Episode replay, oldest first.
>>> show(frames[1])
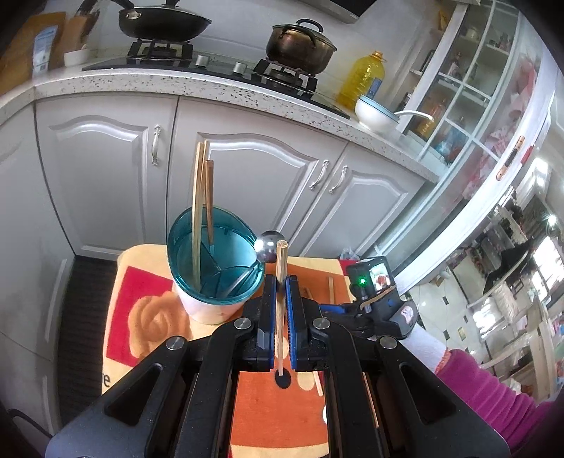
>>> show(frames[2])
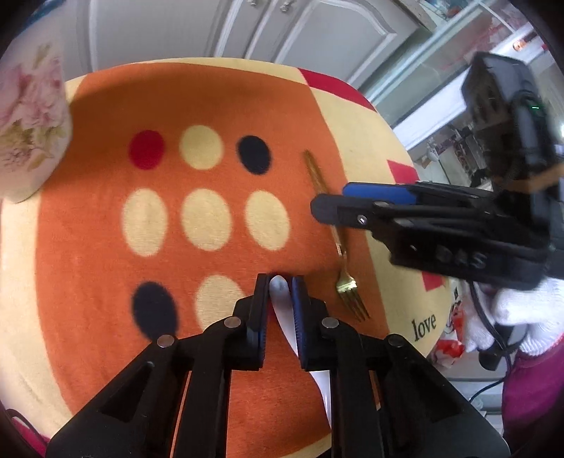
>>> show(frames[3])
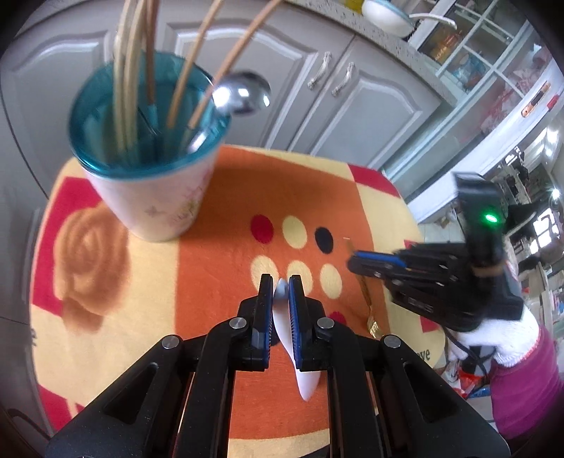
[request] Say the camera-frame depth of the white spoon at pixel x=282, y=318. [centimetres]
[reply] 15
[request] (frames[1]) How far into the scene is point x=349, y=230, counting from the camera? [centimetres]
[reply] 85
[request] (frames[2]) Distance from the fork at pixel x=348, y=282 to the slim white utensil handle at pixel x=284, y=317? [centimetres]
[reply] 6
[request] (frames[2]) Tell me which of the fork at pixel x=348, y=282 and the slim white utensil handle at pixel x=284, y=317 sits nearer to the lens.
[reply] slim white utensil handle
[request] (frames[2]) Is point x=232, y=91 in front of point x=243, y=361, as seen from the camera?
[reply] No.
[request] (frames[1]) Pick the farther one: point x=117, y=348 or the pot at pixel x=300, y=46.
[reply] pot at pixel x=300, y=46
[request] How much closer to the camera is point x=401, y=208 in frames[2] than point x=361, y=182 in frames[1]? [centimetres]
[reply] 56
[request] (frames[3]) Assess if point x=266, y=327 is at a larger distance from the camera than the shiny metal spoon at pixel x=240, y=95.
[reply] No.
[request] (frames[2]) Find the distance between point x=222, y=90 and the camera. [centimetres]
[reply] 16
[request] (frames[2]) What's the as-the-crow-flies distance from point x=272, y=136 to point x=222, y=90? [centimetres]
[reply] 7
